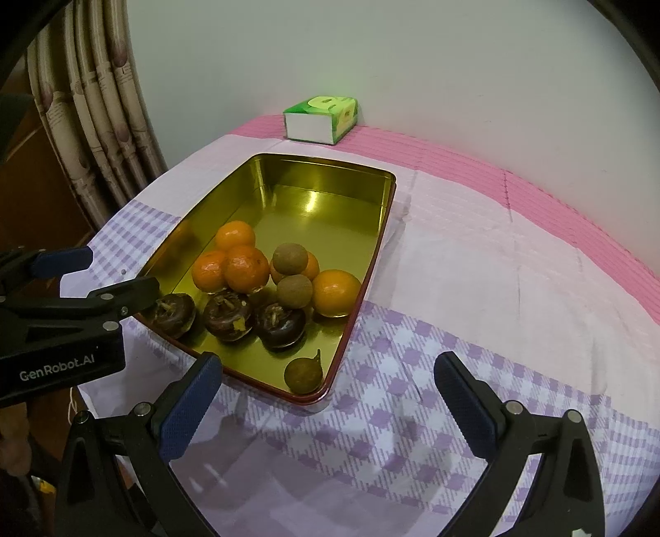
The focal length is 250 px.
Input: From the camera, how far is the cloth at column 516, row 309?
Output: Roughly 20.2 cm
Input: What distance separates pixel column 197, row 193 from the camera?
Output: Roughly 31.5 cm
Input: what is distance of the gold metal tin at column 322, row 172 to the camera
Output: Roughly 27.7 cm
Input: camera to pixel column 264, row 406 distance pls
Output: Roughly 16.0 cm
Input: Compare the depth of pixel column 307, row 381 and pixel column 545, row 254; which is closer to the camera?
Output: Pixel column 307, row 381
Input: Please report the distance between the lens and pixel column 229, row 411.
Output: Roughly 15.6 cm
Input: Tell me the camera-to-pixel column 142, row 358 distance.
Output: Roughly 17.5 cm
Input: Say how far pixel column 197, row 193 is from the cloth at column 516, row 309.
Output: Roughly 42.1 cm
